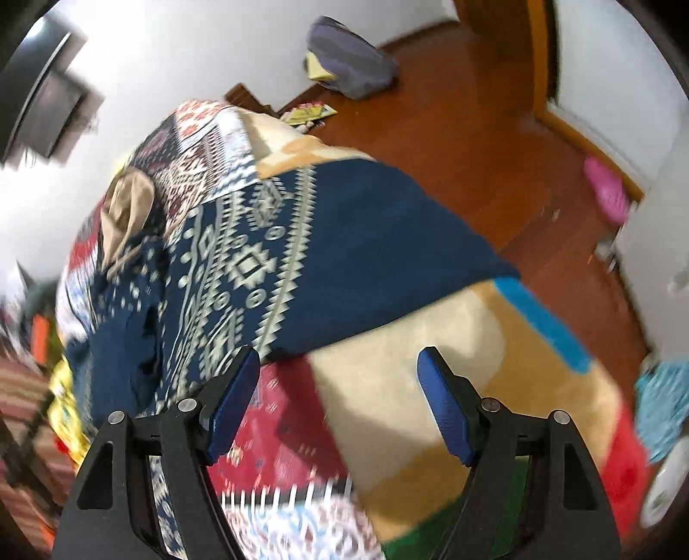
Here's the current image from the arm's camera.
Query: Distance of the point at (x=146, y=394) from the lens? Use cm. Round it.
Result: ~19 cm
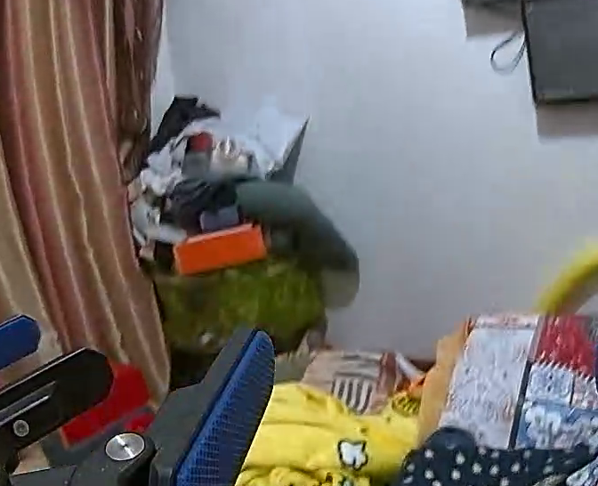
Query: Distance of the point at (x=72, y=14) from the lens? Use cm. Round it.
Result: ~177 cm
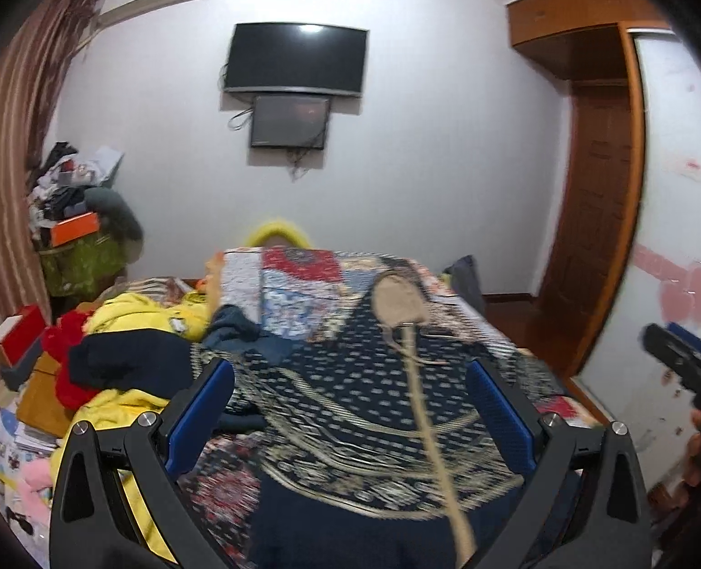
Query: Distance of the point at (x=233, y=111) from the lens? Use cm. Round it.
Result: ~115 cm
